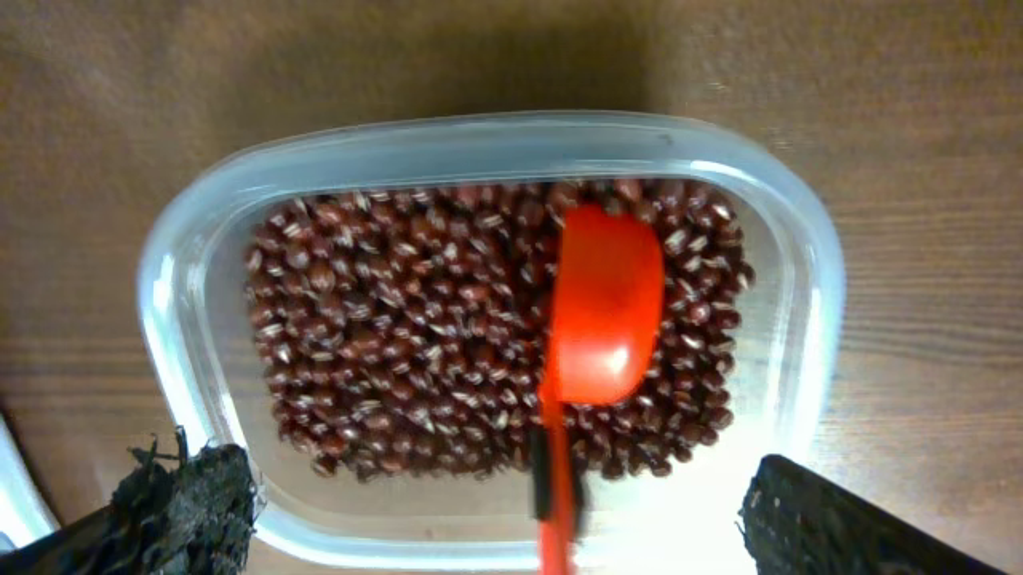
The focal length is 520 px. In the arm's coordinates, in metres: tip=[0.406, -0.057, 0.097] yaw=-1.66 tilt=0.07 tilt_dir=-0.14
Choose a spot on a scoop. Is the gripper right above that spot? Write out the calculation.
Scoop: pixel (609, 285)
Going straight down, the gripper lands at: (507, 335)
Gap right in the picture ~ 0.025 m
Gap up in the picture ~ 0.020 m
Picture right, in the arm's axes = (cos(yaw), sin(yaw)) = (cos(-1.66), sin(-1.66)) = (-0.089, -0.996)
Picture up, in the arm's axes = (-sin(yaw), cos(yaw)) = (0.996, -0.089)
Move = gap right * picture right + gap up * picture up = 0.025 * (-0.089, -0.996) + 0.020 * (0.996, -0.089) = (0.018, -0.027) m
Goal = tip + move = (0.406, -0.057) + (0.018, -0.027) = (0.424, -0.084) m
Length of the move = sqrt(0.018**2 + (-0.027)**2) = 0.032 m
Lined up (within 0.02 m)? 0.032 >= 0.02, so no
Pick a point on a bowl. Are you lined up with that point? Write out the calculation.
Bowl: pixel (449, 524)
Going straight down, the gripper lands at: (507, 335)
Gap right in the picture ~ -0.016 m
Gap up in the picture ~ -0.053 m
Picture right, in the arm's axes = (cos(yaw), sin(yaw)) = (cos(-1.66), sin(-1.66)) = (-0.089, -0.996)
Picture up, in the arm's axes = (-sin(yaw), cos(yaw)) = (0.996, -0.089)
Move = gap right * picture right + gap up * picture up = -0.016 * (-0.089, -0.996) + (-0.053) * (0.996, -0.089) = (-0.051, 0.021) m
Goal = tip + move = (0.406, -0.057) + (-0.051, 0.021) = (0.355, -0.036) m
Length of the move = sqrt((-0.051)**2 + 0.021**2) = 0.055 m
Lined up (within 0.02 m)? 0.055 >= 0.02, so no
